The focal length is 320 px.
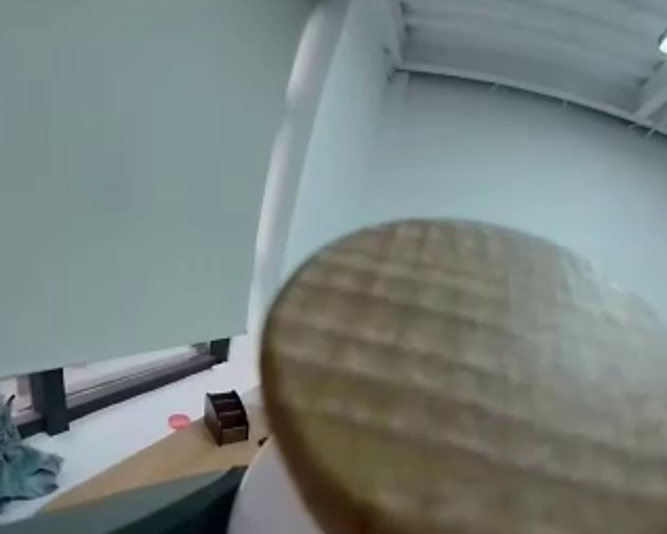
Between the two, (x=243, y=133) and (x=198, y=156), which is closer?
(x=198, y=156)

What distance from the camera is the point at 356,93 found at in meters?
1.926

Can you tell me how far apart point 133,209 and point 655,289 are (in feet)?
10.510

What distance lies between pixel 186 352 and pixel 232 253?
63.2 cm

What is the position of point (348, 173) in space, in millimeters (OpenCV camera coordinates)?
(88, -622, 2099)

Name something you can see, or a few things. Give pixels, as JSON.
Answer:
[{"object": "flat tan lid", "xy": [482, 408]}]

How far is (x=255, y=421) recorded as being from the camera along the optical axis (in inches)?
41.62

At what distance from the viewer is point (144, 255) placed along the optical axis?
1050 mm

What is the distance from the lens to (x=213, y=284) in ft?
4.524

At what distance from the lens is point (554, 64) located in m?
1.889

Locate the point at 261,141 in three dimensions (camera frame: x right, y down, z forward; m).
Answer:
(-0.340, -0.585, 1.477)

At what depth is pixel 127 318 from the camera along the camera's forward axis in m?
1.013

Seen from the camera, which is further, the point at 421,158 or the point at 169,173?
the point at 421,158

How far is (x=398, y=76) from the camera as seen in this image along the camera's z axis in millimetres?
2427

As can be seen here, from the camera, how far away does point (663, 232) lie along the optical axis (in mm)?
1696

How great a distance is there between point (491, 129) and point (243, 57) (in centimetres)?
184.0

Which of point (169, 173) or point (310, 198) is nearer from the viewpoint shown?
point (169, 173)

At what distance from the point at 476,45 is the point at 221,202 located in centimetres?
221.6
